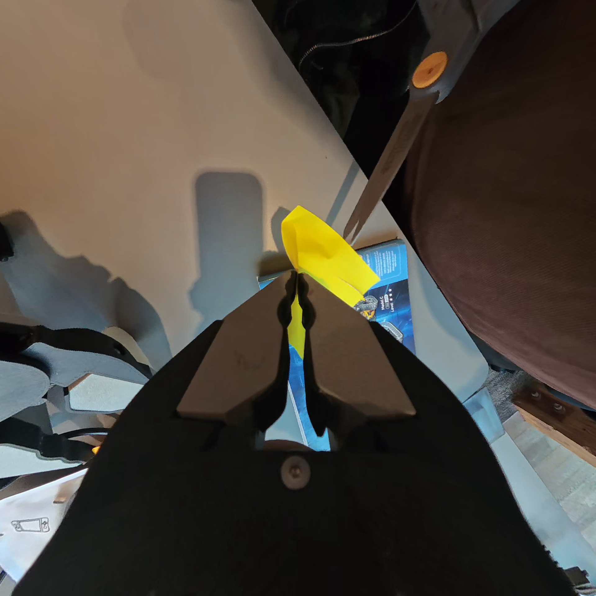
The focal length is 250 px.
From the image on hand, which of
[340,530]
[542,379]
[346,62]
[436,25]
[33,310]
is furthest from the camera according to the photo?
[346,62]

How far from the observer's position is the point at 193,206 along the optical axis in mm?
182

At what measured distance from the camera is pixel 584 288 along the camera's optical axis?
0.13 meters

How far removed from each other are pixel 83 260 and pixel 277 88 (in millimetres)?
182

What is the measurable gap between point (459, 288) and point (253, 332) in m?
0.19

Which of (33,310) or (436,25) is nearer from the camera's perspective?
(436,25)

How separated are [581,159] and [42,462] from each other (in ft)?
1.10

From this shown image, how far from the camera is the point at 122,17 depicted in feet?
0.49

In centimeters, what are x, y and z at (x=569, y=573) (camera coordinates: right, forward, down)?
(54.8, 50.5, 55.7)

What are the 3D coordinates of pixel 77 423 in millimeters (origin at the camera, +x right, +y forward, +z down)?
(-180, 204, 103)

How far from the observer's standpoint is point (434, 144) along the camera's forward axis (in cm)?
19.2

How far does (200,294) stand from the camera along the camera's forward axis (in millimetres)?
198

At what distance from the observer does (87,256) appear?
6.96 inches

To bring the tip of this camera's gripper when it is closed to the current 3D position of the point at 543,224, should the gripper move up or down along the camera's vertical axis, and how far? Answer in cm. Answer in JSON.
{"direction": "up", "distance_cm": 2.5}

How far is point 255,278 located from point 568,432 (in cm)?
169.6

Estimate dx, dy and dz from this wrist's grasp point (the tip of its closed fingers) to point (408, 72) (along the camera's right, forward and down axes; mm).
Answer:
(186, 270, -366)

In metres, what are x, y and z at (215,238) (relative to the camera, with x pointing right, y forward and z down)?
(-0.063, 0.190, -0.045)

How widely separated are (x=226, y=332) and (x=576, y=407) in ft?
5.86

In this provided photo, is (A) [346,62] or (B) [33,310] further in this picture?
(A) [346,62]

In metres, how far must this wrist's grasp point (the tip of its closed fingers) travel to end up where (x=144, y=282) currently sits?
0.12

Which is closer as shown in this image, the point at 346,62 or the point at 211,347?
the point at 211,347

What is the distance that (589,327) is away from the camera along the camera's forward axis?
133mm

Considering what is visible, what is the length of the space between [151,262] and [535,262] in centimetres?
24.9

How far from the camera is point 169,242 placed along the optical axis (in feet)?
0.60

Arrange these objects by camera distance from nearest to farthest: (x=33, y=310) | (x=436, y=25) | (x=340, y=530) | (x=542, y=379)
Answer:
(x=340, y=530), (x=436, y=25), (x=33, y=310), (x=542, y=379)

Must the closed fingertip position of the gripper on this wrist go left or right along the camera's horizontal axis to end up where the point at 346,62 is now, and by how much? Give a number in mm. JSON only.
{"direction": "right", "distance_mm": 80}

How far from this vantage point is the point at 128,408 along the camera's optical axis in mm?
65
